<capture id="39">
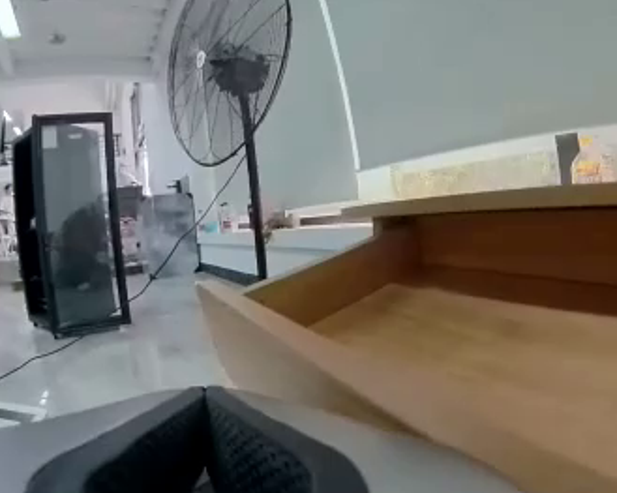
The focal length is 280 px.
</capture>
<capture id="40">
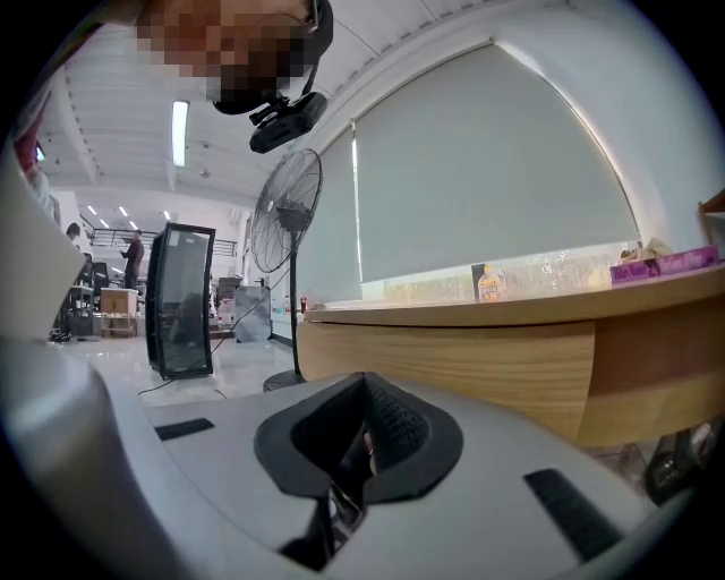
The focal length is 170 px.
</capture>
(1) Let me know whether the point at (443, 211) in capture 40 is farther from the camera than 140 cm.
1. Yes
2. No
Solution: 2.
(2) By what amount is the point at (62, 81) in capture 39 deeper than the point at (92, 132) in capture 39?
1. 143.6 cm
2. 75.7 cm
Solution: 1.
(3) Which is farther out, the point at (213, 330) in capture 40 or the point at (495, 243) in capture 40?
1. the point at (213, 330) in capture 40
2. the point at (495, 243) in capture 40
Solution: 1.
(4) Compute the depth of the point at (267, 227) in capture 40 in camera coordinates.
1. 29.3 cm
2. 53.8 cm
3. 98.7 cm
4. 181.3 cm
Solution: 3.
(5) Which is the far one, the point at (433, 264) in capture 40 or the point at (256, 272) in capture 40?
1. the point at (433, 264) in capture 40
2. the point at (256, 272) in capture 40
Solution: 2.
